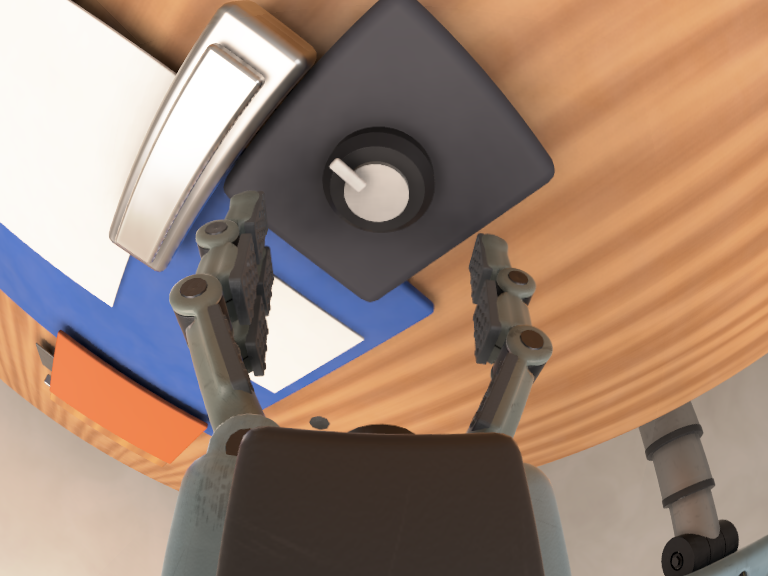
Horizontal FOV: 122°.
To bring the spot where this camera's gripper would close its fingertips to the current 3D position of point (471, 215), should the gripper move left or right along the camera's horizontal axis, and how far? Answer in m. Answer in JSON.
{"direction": "right", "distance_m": 0.046}

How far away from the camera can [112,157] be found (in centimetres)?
16.6

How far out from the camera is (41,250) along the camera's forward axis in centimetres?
21.8

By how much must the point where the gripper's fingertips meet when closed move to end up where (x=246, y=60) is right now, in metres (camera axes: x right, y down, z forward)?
(-0.048, -0.072, -0.033)

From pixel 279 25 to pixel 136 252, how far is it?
142mm

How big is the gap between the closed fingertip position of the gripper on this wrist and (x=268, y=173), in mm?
62

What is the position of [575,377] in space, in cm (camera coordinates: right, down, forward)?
(18.0, 8.4, 29.9)

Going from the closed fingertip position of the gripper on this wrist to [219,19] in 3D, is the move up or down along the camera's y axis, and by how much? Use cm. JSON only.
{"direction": "up", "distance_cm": 8.5}

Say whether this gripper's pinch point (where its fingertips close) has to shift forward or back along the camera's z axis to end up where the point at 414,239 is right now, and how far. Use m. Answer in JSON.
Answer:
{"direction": "forward", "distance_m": 0.030}

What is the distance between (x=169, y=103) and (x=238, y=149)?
0.039 m

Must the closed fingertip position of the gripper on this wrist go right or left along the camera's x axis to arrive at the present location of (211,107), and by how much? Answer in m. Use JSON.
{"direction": "left", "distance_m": 0.062}

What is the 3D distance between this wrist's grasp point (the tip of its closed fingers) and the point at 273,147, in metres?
0.065

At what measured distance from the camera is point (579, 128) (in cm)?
15.7

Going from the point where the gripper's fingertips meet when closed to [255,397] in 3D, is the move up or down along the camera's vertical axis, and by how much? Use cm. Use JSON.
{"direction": "down", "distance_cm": 3.9}

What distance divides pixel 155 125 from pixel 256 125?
0.050m

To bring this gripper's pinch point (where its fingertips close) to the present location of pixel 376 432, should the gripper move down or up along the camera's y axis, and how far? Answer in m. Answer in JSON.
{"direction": "down", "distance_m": 0.032}

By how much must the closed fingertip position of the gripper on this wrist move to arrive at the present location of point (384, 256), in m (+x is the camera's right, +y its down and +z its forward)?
(0.005, -0.001, 0.038)

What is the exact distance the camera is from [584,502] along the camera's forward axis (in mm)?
1552

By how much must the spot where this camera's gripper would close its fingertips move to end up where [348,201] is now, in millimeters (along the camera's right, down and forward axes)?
(-10, -20, 0)

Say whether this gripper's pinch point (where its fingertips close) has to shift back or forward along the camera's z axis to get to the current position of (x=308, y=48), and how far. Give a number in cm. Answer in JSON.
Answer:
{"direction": "back", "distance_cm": 2.2}
